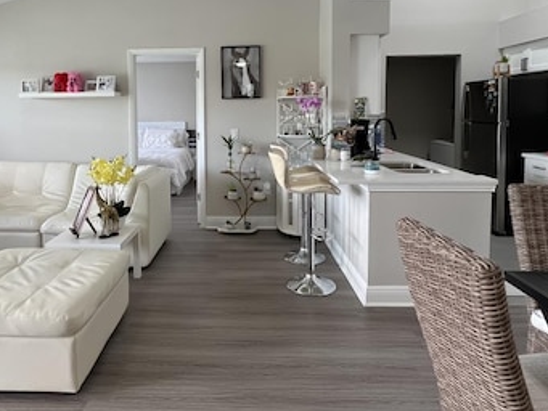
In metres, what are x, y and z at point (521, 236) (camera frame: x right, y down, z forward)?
(0.94, 0.10, 1.85)

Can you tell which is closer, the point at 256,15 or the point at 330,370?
the point at 330,370

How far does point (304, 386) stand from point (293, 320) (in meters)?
0.67

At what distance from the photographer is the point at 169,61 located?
306 inches

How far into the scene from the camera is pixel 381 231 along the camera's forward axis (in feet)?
10.5

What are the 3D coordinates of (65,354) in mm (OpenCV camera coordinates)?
(-973, 669, 2070)

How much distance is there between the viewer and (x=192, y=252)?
420 centimetres

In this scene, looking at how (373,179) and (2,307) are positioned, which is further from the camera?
(373,179)

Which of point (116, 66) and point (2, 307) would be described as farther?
point (116, 66)

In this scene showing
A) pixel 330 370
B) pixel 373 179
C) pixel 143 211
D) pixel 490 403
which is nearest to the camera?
pixel 490 403

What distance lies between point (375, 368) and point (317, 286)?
38.3 inches

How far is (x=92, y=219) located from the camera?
3.25m

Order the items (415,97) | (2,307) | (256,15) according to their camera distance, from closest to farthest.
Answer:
(2,307)
(256,15)
(415,97)

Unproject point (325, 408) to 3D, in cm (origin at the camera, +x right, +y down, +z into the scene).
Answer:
(21, 88, 219)

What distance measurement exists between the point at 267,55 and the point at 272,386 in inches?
138

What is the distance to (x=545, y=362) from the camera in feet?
5.49

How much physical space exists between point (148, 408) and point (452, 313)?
153 centimetres

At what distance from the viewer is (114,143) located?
4.90m

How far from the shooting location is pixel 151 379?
231 centimetres

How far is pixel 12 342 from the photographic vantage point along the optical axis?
6.72 feet

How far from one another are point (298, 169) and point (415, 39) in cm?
311

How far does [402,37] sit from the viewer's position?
5.48 meters

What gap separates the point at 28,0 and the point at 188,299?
388cm
